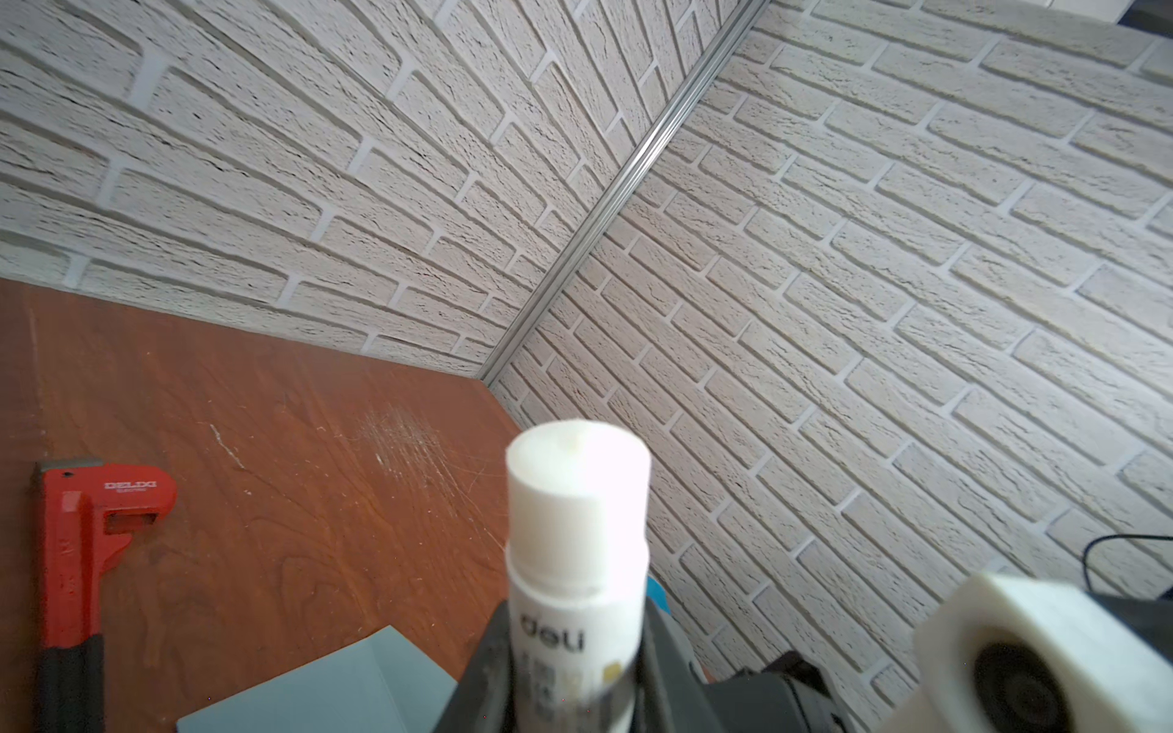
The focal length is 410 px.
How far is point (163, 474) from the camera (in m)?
0.287
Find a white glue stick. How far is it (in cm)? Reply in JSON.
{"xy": [580, 464], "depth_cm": 6.5}
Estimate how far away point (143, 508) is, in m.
0.265
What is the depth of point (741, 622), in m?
0.648
